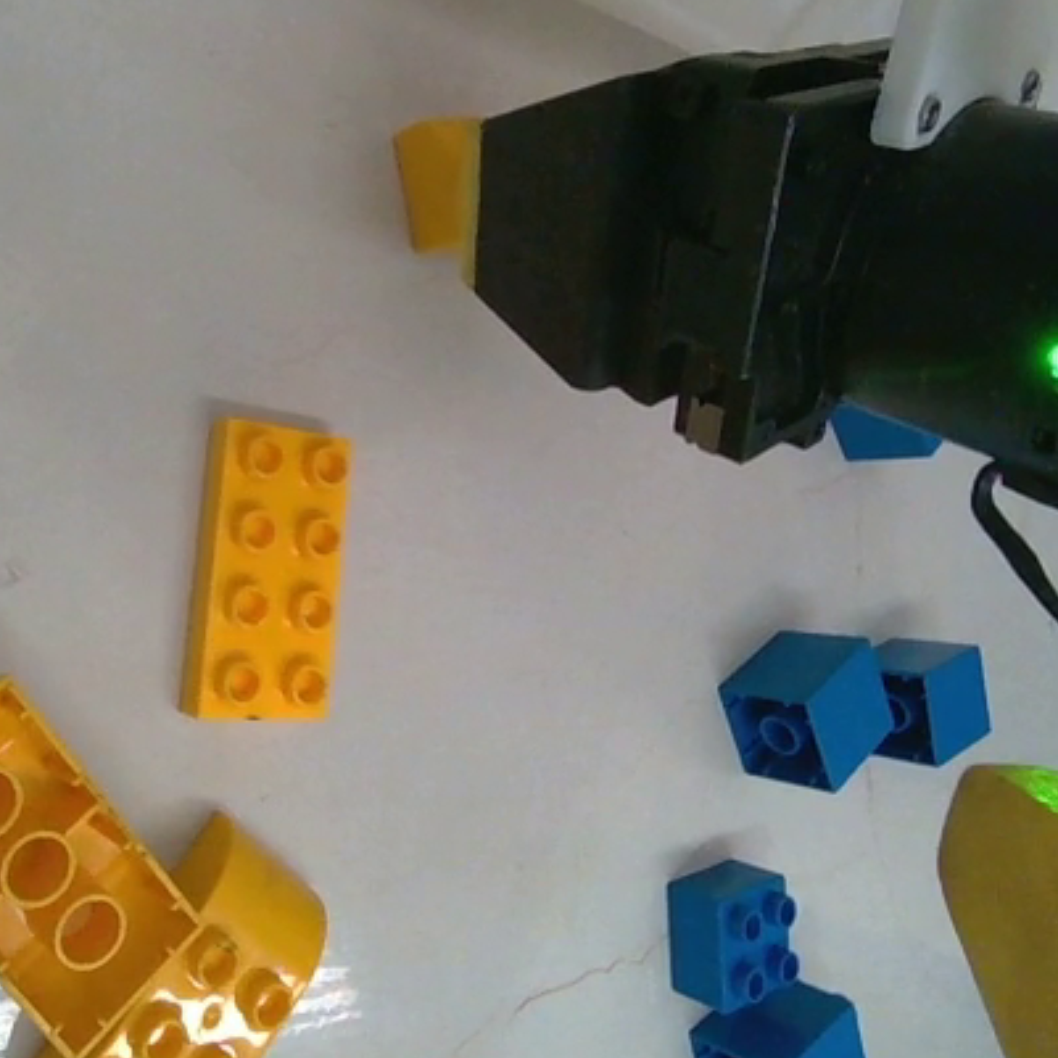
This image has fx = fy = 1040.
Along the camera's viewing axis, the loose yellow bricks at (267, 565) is 8.9 in out.
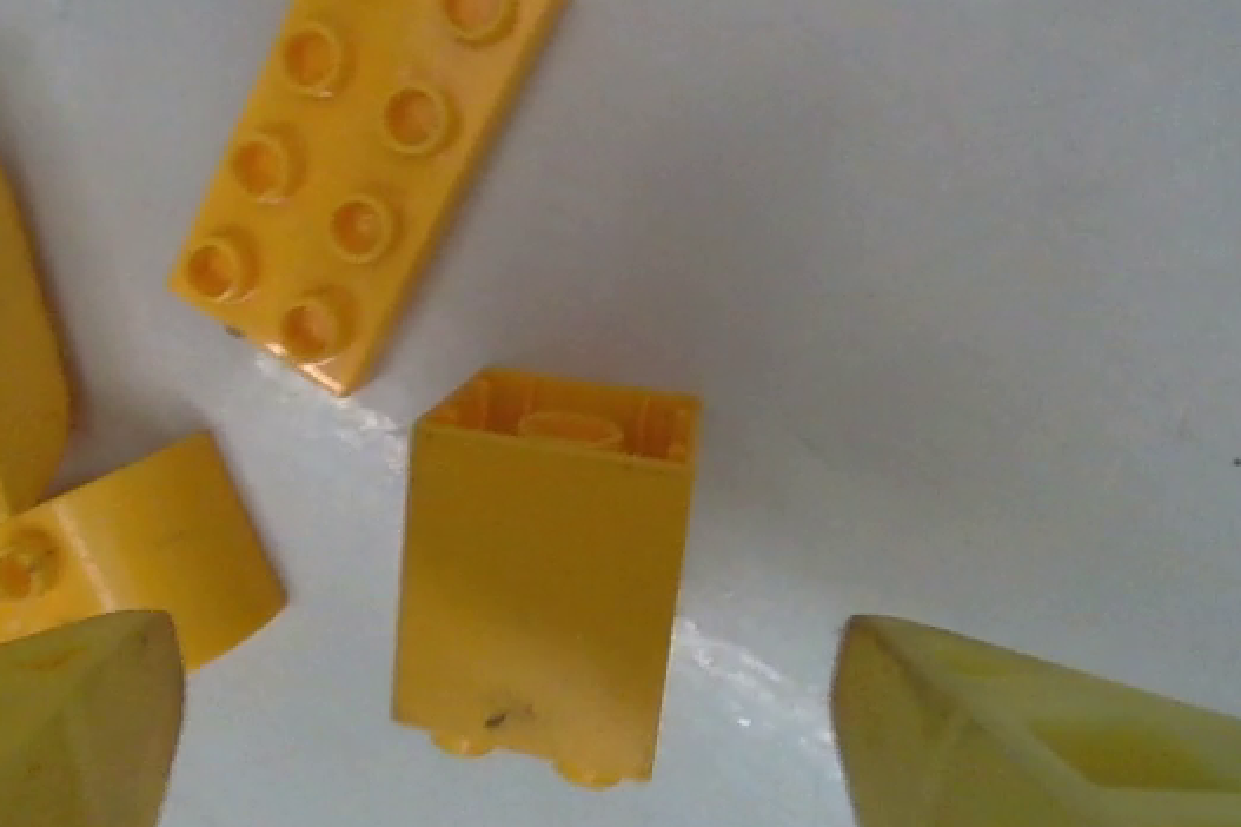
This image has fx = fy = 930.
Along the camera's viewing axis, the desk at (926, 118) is 4.5 in out.
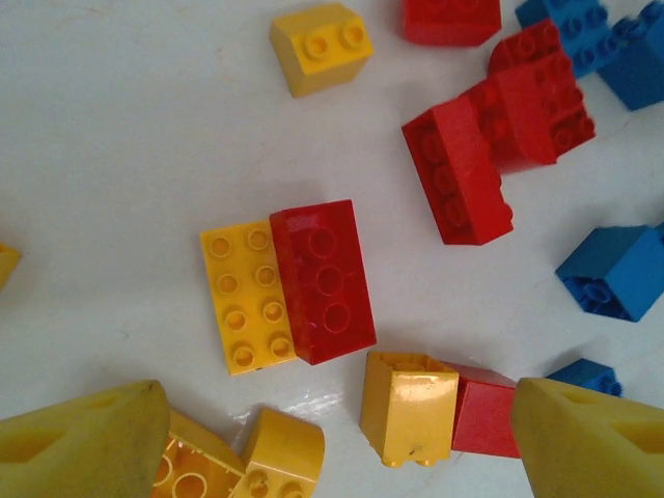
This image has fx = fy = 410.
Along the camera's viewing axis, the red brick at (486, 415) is 7.1 in out.
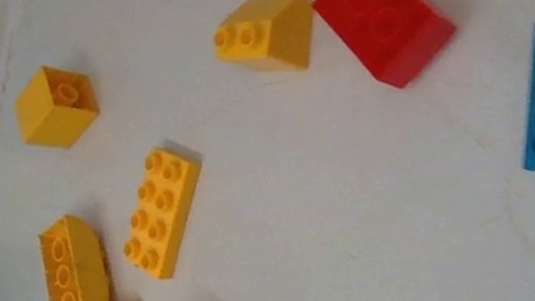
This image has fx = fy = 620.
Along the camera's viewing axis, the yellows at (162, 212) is 12.5 in out.
